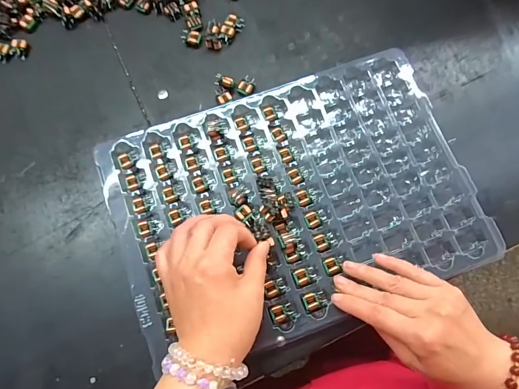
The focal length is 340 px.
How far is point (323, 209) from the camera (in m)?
0.32
